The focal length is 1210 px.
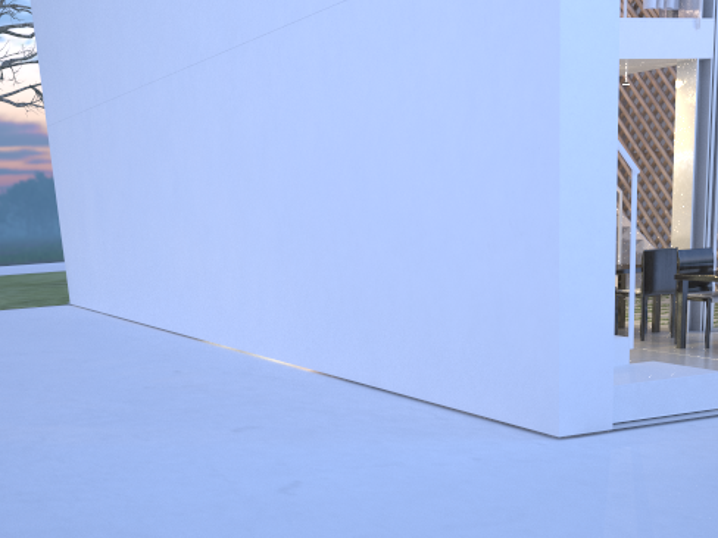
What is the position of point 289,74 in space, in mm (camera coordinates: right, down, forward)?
(-286, -755, 5464)

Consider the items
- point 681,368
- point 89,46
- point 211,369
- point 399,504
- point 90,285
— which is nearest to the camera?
point 399,504

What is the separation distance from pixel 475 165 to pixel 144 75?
3.95 metres

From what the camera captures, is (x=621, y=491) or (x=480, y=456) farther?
(x=480, y=456)

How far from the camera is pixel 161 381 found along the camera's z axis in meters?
5.45

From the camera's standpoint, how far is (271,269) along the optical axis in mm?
5873

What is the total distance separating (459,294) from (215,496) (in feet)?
4.43

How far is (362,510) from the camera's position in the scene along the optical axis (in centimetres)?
289

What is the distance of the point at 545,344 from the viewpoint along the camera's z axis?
3.69m

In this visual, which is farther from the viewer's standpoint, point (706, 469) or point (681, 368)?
point (681, 368)

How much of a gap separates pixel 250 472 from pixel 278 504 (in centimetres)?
42

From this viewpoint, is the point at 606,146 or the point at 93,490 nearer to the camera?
the point at 93,490

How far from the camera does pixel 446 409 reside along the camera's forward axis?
14.1 ft

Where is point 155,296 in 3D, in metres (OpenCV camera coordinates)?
(-1.28, 0.18, 7.93)

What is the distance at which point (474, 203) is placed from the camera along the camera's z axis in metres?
4.05

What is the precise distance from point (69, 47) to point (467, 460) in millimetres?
6692

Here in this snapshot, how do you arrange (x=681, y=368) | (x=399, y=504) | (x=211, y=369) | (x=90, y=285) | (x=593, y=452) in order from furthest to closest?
(x=90, y=285), (x=211, y=369), (x=681, y=368), (x=593, y=452), (x=399, y=504)

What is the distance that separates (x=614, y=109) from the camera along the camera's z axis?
366cm

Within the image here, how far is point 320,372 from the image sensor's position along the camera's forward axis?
5.46 m

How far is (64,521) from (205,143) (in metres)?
3.88

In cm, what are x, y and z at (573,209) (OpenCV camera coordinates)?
(61, -15, 362)

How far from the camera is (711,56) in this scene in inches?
240

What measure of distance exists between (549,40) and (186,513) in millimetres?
1652
